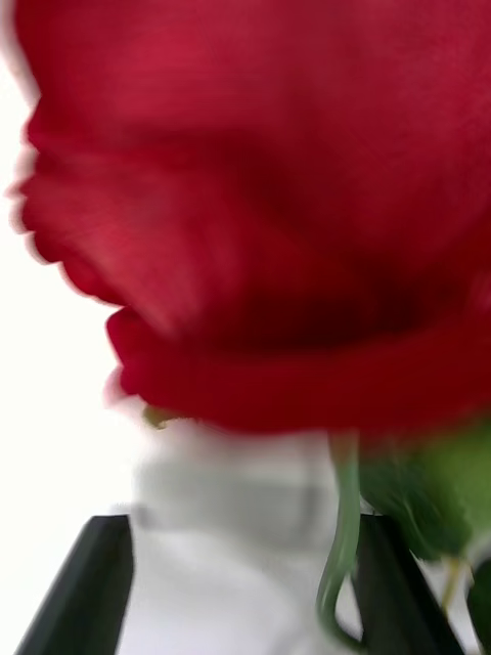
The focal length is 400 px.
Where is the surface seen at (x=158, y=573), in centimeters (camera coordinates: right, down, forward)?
(-2.5, 7.2, 11.6)

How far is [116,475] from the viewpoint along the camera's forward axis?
108 mm

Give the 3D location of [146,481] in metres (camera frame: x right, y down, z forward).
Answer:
(-0.026, 0.042, 0.108)

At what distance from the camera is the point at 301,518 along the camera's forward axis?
4.24 inches

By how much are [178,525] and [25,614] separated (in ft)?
0.204

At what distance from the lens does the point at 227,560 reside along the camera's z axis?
113 mm

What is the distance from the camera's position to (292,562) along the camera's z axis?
0.112 meters

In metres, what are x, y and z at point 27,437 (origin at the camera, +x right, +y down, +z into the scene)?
(-0.058, 0.030, 0.107)

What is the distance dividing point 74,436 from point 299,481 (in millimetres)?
61

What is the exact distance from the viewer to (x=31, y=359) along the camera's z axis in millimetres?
101

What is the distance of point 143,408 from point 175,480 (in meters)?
0.022

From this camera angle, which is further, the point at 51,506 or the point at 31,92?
the point at 51,506

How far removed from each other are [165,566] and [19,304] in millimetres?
84

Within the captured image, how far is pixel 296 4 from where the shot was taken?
7.6 centimetres

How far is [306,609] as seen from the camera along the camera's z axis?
11.5cm

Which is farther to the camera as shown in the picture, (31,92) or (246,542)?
(246,542)

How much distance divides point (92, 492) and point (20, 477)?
0.81 inches

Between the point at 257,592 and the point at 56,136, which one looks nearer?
the point at 56,136

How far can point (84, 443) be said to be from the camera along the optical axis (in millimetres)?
107

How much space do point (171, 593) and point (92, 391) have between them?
6.7cm

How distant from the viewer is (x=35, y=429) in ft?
0.350
